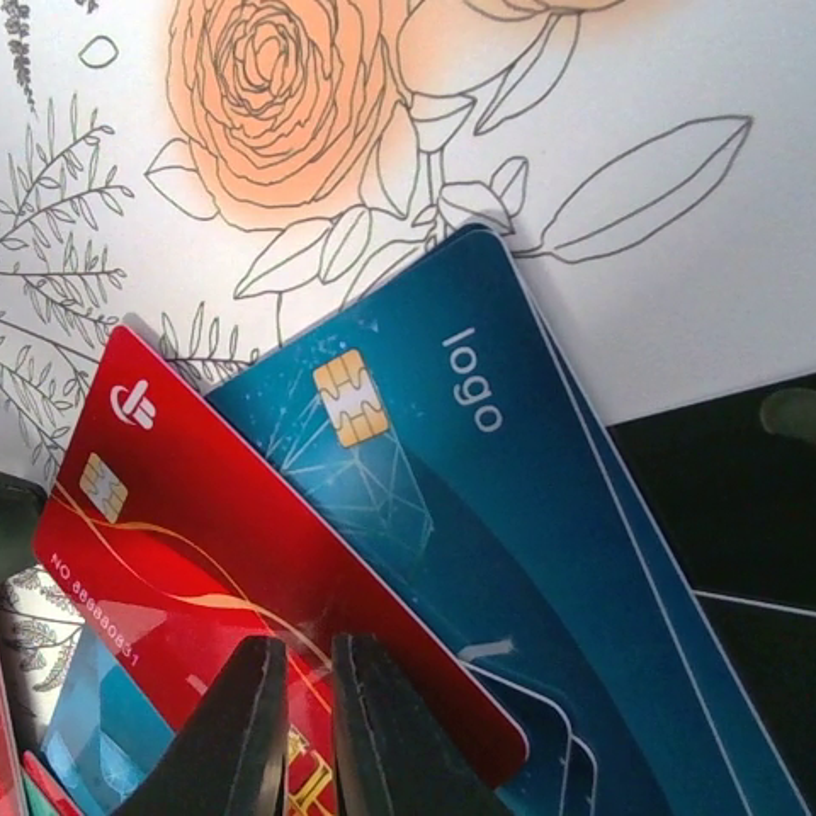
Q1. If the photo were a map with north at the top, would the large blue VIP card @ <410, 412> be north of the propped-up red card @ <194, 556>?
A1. yes

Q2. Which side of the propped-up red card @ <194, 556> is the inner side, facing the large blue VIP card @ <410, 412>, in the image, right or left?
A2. right

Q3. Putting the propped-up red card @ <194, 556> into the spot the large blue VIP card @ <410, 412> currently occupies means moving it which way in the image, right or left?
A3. right

